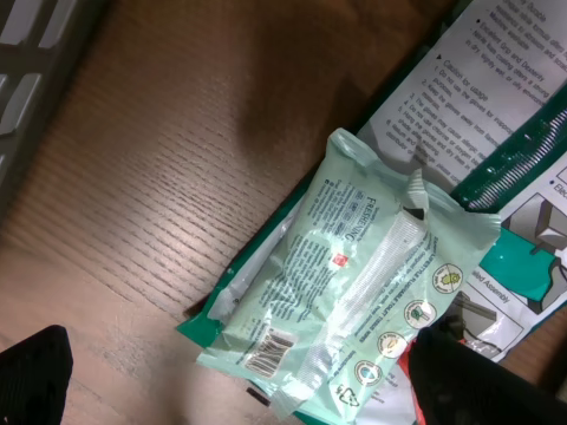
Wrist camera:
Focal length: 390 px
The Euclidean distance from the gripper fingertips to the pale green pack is 9 cm.
